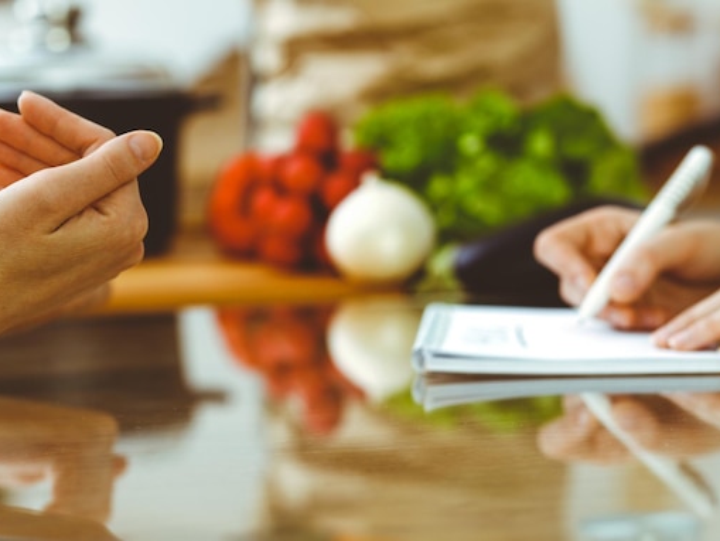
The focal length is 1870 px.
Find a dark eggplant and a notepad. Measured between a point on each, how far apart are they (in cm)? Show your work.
Dark eggplant: at (517, 259), depth ≈ 134.8 cm
Notepad: at (542, 343), depth ≈ 101.0 cm
Gap across the image ≈ 4.9 cm
Depth gap = 134.8 − 101.0 = 33.8 cm
Straight-line distance = √(gap across the image² + depth gap²) = √(4.9² + 33.8²) = 34.2 cm
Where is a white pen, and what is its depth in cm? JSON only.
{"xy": [651, 223], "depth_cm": 104.5}
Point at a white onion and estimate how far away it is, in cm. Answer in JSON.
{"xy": [379, 232], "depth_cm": 151.7}
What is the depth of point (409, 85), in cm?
184.8
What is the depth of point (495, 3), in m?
1.860
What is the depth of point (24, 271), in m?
0.873
